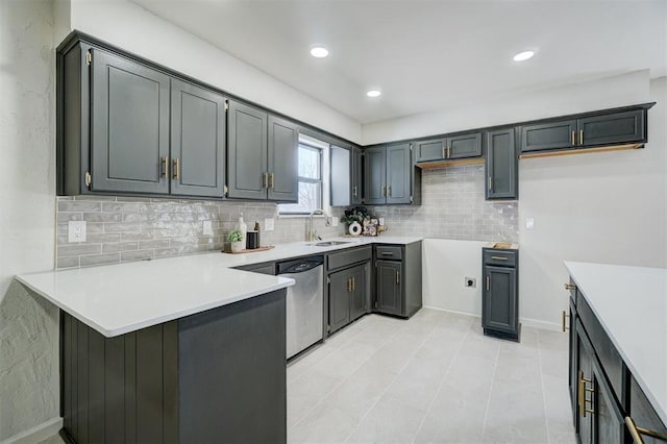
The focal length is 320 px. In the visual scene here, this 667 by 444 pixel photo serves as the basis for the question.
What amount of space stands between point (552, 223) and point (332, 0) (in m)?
3.17

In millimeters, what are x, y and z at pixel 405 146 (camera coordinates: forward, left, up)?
(4215, -965, 1007)

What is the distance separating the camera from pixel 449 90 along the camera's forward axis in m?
3.42

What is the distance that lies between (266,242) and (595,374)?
9.01ft

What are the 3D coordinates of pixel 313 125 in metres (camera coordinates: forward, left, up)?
(3.61, 0.23, 1.10)

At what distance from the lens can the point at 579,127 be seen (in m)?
3.17

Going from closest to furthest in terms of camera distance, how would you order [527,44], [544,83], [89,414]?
1. [89,414]
2. [527,44]
3. [544,83]

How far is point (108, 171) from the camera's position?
1.84 meters

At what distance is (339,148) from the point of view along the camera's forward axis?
14.1 feet

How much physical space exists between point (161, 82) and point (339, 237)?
2.91 m

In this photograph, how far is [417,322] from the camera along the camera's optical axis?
3.67 metres

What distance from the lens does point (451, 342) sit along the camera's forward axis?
10.2 ft

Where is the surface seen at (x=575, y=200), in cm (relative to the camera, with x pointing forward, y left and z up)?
(337, -258, 23)

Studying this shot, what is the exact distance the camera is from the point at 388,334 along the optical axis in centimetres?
331

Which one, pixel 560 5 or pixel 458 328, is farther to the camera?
pixel 458 328

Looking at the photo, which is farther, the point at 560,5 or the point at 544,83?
the point at 544,83

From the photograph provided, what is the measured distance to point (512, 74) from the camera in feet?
10.0

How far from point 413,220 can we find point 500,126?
1.58 m

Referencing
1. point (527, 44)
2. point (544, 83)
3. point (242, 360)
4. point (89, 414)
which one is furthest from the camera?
point (544, 83)

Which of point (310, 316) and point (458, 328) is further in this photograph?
point (458, 328)

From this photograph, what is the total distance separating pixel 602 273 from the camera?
1.75 meters

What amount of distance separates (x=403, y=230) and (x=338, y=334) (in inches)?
75.2

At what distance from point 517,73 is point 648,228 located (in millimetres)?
1985
